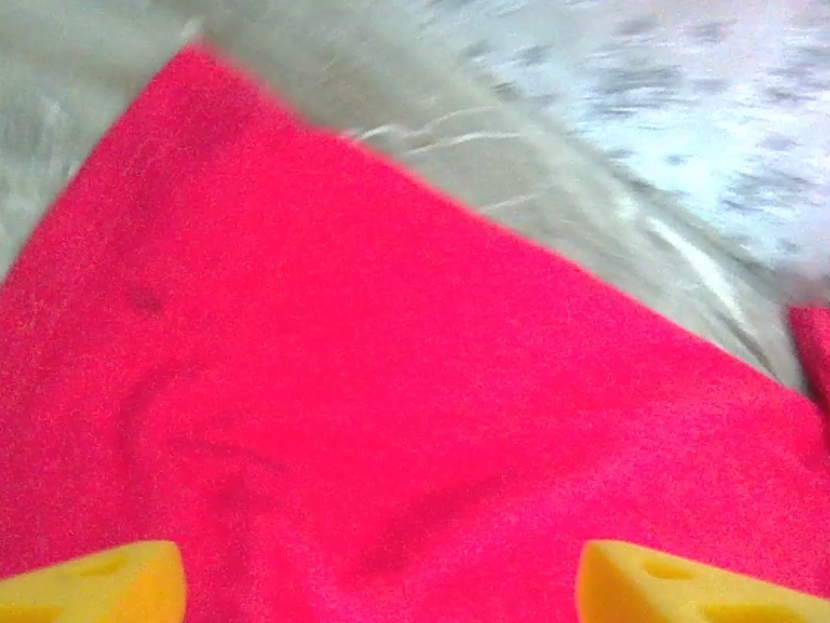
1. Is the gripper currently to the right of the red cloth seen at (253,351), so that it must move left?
Yes.
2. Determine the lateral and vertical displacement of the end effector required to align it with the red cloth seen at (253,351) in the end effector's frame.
0.048 m to the left / 0.024 m down.
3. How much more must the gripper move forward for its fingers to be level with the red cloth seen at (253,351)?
~0.135 m.
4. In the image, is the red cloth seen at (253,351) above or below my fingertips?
Above.
